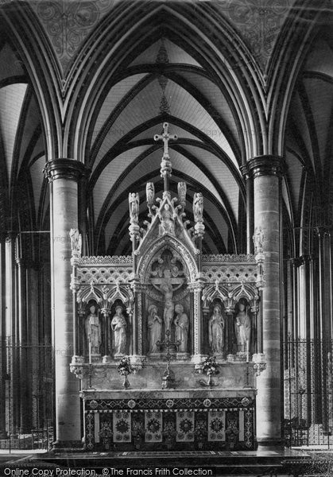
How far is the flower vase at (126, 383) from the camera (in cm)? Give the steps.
Endpoints: (126, 375), (126, 389)
Physical span ≈ 26.2 cm
Apparent span = 389 − 375 = 14 px
Focal length ≈ 780 px
Depth = focal length × physical span ÷ apparent span = 780 × 26.2 ÷ 14 = 1459.7 cm
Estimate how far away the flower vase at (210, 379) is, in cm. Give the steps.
Endpoints: (210, 372), (210, 387)
Physical span ≈ 27.6 cm
Apparent span = 387 − 372 = 15 px
Depth = focal length × physical span ÷ apparent span = 780 × 27.6 ÷ 15 = 1435.2 cm
